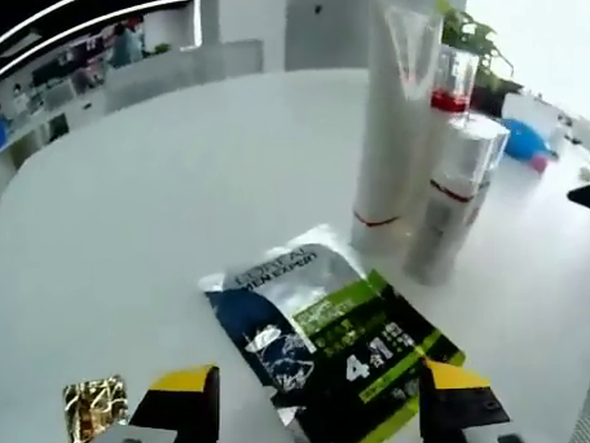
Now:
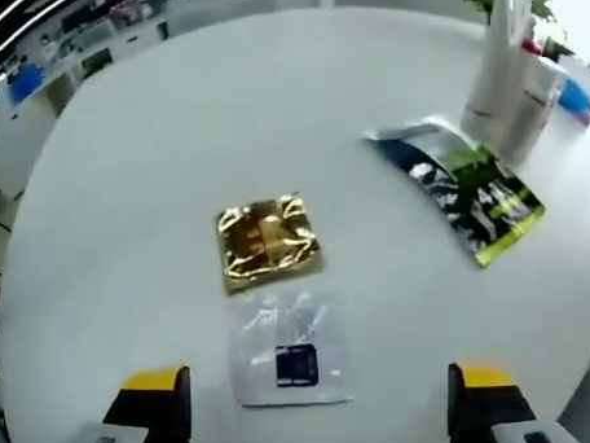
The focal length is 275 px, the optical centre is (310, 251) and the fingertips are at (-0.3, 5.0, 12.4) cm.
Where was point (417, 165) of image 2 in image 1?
[261, 330]
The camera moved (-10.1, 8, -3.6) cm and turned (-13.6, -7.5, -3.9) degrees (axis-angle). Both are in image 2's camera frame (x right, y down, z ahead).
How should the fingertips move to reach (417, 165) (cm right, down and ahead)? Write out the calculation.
Match in image 1: (261, 330)
Lens distortion: too large to triangulate
Estimated depth ≈ 21.0 cm
Right of the camera ≈ 9.0 cm
Down from the camera ≈ -7.2 cm
Offset = (right, down, depth) - fingertips = (9.0, -7.2, 21.0) - (-0.3, 5.0, 12.4) = (9.3, -12.2, 8.6) cm
If I closed now, would that point be between the fingertips? no
